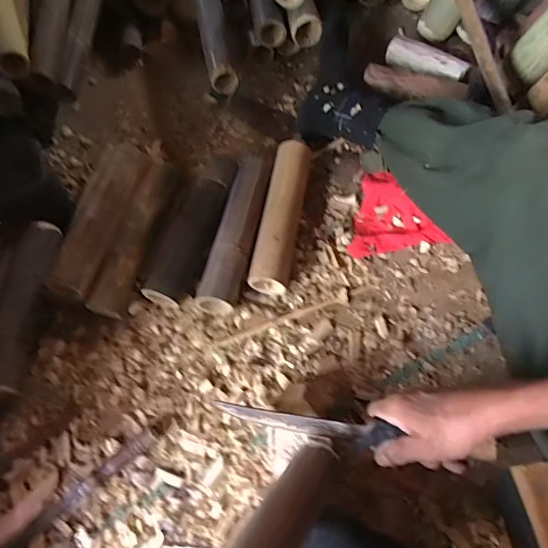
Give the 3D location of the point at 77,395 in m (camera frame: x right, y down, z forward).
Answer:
(-0.275, 0.170, 0.643)

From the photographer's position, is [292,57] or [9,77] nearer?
[9,77]

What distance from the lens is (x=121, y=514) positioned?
1.875 feet

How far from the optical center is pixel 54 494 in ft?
1.928

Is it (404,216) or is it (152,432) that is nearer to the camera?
(152,432)

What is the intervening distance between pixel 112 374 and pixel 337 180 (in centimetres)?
46.8

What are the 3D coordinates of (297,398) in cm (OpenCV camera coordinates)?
(2.8, 15.1, 55.2)

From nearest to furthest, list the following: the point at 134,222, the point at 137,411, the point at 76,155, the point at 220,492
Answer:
the point at 220,492
the point at 137,411
the point at 134,222
the point at 76,155

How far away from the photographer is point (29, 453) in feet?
2.001

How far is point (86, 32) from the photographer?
33.40 inches

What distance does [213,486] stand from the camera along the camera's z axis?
57.4 centimetres

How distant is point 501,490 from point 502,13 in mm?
798

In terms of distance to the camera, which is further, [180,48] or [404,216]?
[180,48]

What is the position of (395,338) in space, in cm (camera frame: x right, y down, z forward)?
(17.3, 9.1, 63.5)

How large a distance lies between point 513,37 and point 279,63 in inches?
18.31

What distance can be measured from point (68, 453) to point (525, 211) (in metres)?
0.645

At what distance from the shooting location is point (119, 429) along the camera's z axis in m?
0.622

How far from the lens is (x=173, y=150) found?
32.49 inches

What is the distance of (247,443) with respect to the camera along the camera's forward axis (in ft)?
1.952

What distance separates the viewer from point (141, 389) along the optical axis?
2.105 feet

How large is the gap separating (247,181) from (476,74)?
422 millimetres

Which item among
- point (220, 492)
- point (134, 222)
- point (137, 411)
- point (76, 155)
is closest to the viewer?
point (220, 492)

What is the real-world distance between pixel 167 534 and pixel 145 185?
49.3 cm
